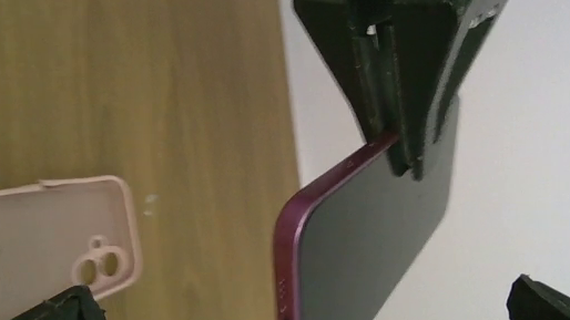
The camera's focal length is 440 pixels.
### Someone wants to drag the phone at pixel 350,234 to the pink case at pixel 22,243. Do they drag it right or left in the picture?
Left

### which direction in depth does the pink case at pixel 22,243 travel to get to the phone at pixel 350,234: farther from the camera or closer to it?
Closer

